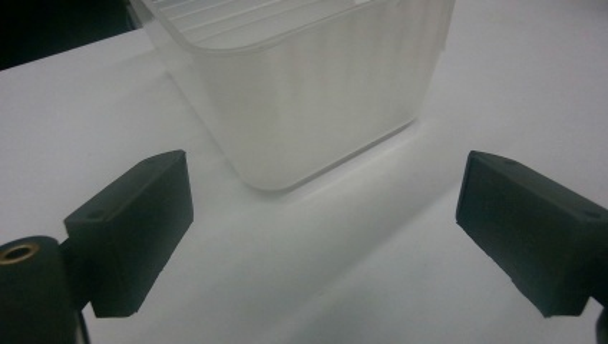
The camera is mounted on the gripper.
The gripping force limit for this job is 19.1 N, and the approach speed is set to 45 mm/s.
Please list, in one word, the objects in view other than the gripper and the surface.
Container
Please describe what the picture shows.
A translucent plastic container rests on a white surface, with two dark gripper fingers visible at the left and right edges.
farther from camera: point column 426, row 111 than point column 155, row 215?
Yes.
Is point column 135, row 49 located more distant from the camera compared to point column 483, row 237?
Yes.
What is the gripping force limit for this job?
The gripping force limit is 19.1 N.
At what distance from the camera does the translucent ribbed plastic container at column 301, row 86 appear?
The range from the camera to the translucent ribbed plastic container at column 301, row 86 is 131 mm.
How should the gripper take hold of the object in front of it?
Gently, by one upper wall
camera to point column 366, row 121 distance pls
Along the camera's viewing axis, point column 366, row 121 is 175 mm out.
